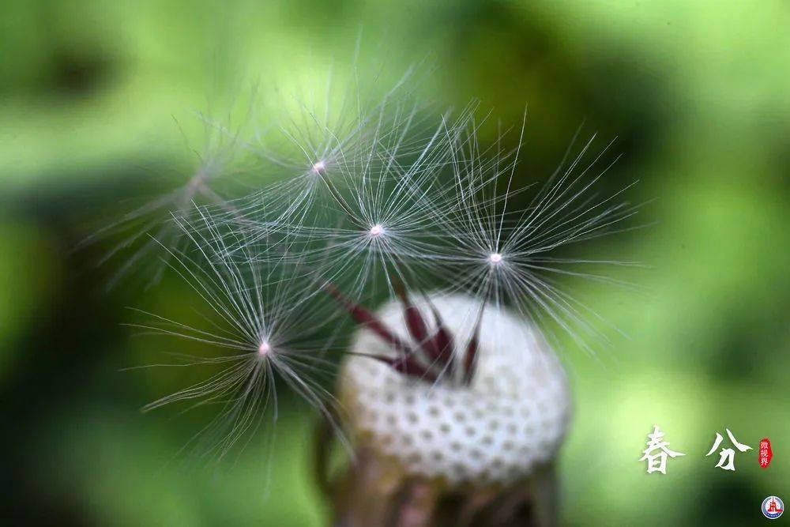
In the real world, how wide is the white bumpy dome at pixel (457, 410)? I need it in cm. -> ~1 cm
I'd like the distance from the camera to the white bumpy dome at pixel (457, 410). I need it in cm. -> ~5 cm
